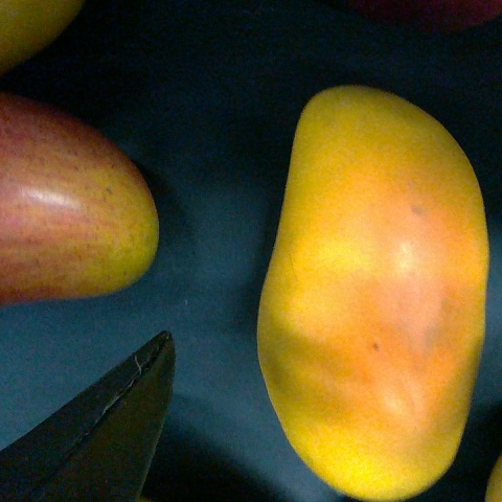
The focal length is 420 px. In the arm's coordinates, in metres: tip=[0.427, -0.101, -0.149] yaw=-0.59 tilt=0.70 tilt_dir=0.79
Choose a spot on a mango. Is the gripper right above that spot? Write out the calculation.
Mango: pixel (373, 263)
Going straight down, the gripper lands at: (343, 349)
Gap right in the picture ≈ 0.005 m
Gap up in the picture ≈ 0.020 m
Picture right, in the arm's axes = (cos(yaw), sin(yaw)) = (cos(-0.59), sin(-0.59)) = (0.831, -0.556)
Picture up, in the arm's axes = (-sin(yaw), cos(yaw)) = (0.556, 0.831)
Move = gap right × picture right + gap up × picture up = 0.005 × (0.831, -0.556) + 0.020 × (0.556, 0.831) = (0.015, 0.014) m
Goal = tip + move = (0.427, -0.101) + (0.015, 0.014) = (0.442, -0.087) m
Length of the move = √(0.015² + 0.014²) = 0.021 m
Lined up (within 0.02 m)? 0.021 ≥ 0.02, so no
